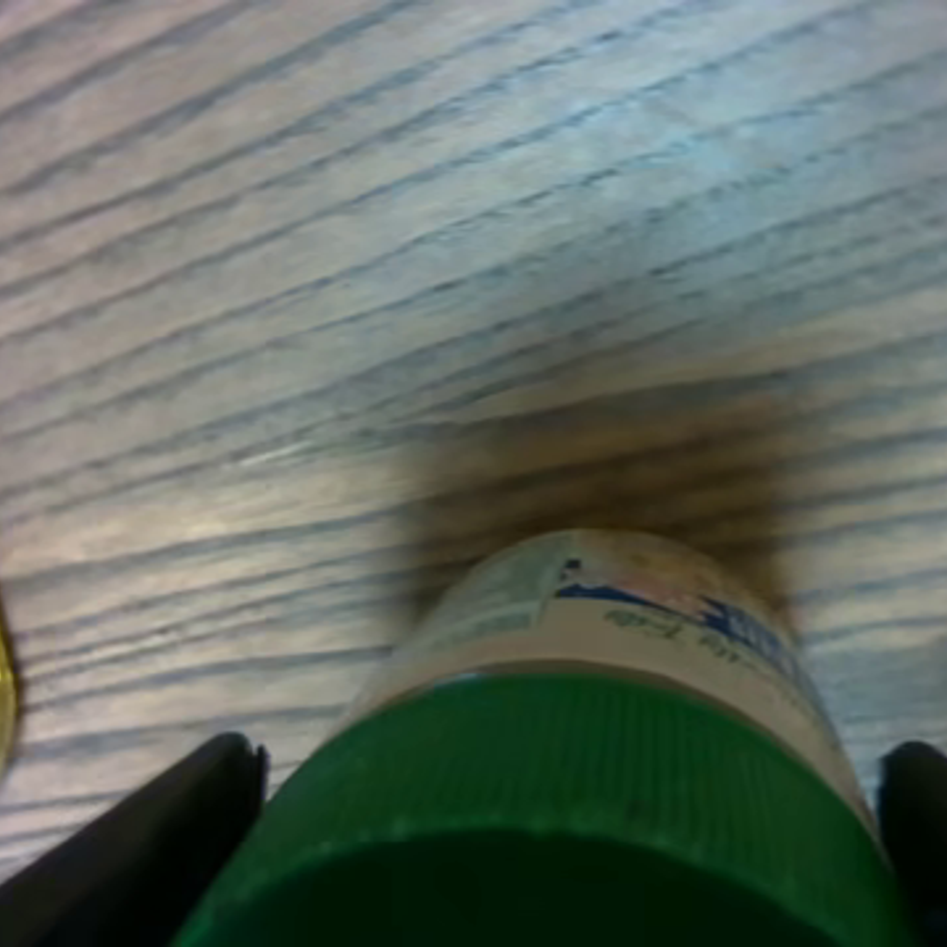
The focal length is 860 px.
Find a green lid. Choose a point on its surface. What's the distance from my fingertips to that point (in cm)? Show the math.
Where the fingertips would meet: at (592, 783), depth ≈ 9.5 cm
Green lid: at (540, 811), depth ≈ 5.8 cm
Forward = object depth - fingertip depth = 5.8 - 9.5 = -3.7 cm
Right of the fingertips ≈ -0.3 cm
Down from the fingertips ≈ -1.2 cm
Straight-line distance = √(forward² + right² + down²) = √((-3.7)² + (-0.3)² + (-1.2)²) = 3.9 cm
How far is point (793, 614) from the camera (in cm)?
13.8
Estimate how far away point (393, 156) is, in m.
0.132
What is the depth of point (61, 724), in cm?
15.0
